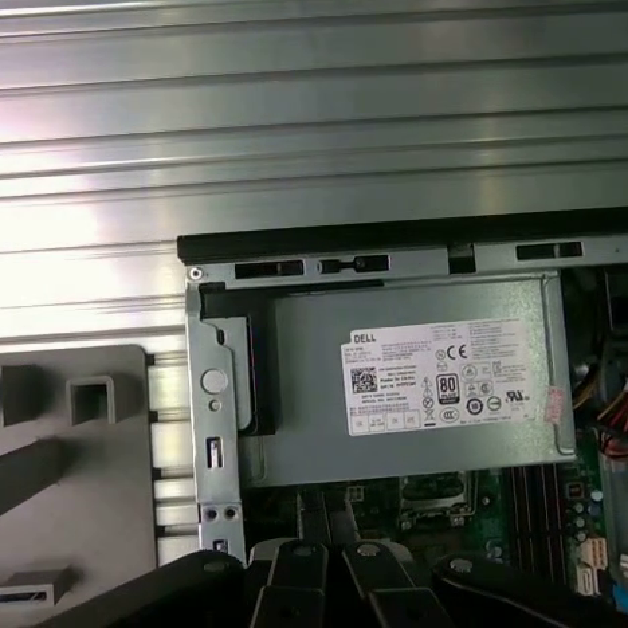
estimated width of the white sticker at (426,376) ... 42 mm
